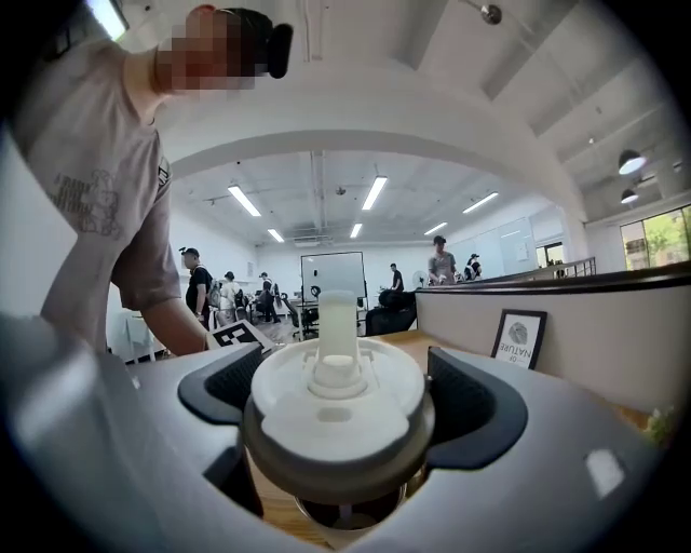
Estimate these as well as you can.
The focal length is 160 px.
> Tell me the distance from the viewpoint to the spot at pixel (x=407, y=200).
around 4.51 meters
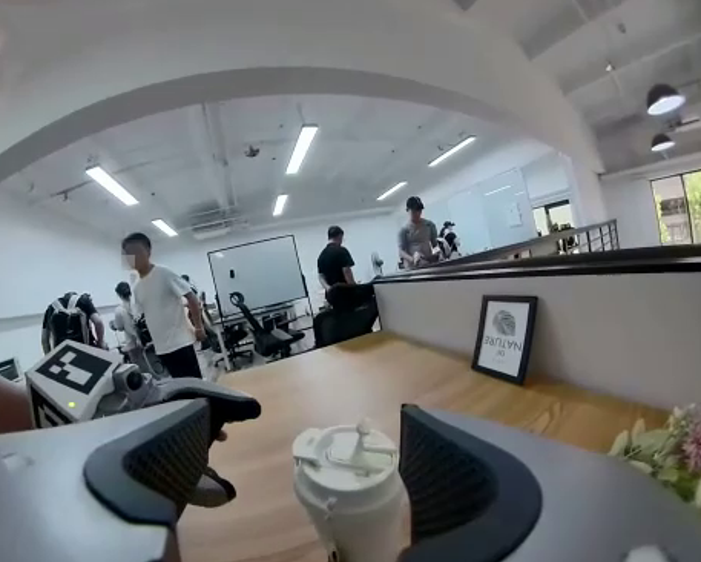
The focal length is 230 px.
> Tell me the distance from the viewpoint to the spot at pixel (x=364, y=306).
around 1.31 meters
